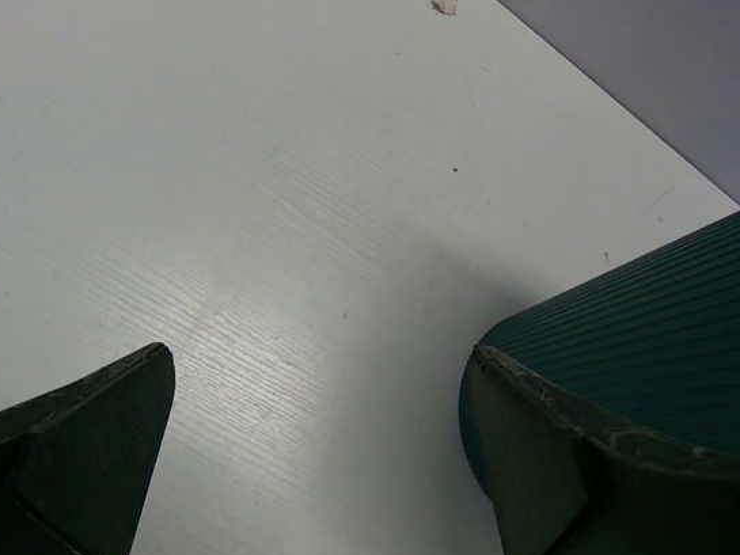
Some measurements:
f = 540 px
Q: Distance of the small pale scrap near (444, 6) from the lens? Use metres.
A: 0.485
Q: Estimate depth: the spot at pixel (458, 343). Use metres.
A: 0.393
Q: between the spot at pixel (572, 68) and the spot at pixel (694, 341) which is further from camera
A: spot at pixel (572, 68)
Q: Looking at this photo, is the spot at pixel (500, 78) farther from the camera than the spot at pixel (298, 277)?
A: Yes
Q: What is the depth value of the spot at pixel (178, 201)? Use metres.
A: 0.336
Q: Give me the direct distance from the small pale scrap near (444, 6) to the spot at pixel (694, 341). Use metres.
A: 0.384
